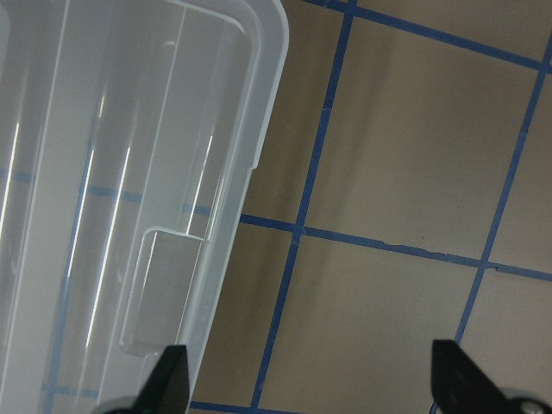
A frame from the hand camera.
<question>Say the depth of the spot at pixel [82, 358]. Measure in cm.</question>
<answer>45.6 centimetres</answer>
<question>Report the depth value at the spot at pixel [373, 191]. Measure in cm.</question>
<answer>45.8 centimetres</answer>
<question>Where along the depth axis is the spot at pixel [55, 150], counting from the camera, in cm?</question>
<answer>40.5 centimetres</answer>
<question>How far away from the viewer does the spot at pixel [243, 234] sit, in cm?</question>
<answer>44.9 centimetres</answer>
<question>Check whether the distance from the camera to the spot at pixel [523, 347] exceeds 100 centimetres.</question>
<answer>no</answer>
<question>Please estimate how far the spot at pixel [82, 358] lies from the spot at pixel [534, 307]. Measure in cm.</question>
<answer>56.3 centimetres</answer>
